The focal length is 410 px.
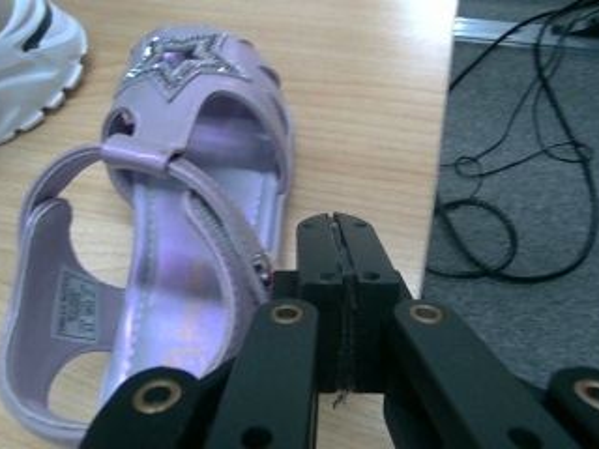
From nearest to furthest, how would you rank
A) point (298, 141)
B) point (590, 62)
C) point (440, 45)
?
point (298, 141) → point (440, 45) → point (590, 62)

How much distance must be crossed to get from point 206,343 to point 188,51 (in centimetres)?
10.2

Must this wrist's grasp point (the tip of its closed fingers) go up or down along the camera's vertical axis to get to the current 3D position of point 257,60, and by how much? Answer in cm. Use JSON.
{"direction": "up", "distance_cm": 7.1}

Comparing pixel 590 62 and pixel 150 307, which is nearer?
pixel 150 307

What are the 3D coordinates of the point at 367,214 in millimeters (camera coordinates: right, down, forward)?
(27, -4, 162)

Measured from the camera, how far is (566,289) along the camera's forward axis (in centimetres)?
75.5

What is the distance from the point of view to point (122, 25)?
0.800ft

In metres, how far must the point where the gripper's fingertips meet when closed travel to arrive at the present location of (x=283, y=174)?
0.050

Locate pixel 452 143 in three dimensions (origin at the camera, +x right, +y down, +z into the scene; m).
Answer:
(0.353, -0.189, 0.943)

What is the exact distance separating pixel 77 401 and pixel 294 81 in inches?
6.52

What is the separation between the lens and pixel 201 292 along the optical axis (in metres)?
0.140

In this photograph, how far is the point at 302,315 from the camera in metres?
0.071

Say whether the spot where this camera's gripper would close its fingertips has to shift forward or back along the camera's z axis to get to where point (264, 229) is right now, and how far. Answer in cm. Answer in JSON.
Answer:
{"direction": "forward", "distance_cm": 3.6}

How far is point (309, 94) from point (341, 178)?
0.053 metres

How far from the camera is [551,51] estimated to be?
3.457 ft

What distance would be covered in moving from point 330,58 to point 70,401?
189mm

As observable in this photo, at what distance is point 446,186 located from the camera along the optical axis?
891 mm

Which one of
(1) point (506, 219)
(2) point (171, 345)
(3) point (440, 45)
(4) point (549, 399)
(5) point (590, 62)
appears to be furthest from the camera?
(5) point (590, 62)

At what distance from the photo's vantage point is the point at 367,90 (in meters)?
0.197

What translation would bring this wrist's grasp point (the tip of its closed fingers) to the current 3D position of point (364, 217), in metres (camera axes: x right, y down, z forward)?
(0.017, -0.009, 0.049)

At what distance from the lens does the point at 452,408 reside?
0.167 ft

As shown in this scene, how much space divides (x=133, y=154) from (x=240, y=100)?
44 mm

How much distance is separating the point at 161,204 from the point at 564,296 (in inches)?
32.47

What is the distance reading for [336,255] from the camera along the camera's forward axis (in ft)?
0.294

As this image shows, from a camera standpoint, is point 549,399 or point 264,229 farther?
point 264,229

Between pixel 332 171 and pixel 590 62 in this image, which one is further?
pixel 590 62

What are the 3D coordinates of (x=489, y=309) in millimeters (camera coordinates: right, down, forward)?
(352, 158, 755)
